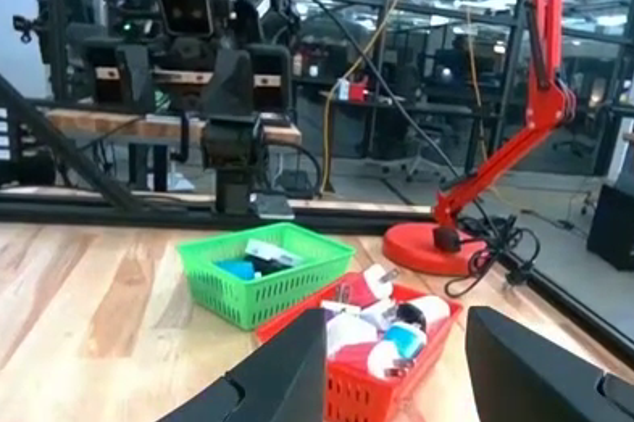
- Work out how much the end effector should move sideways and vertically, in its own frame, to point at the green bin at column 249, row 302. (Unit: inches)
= left: 4.4 and down: 6.1
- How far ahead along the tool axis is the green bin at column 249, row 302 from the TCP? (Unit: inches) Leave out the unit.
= 13.2
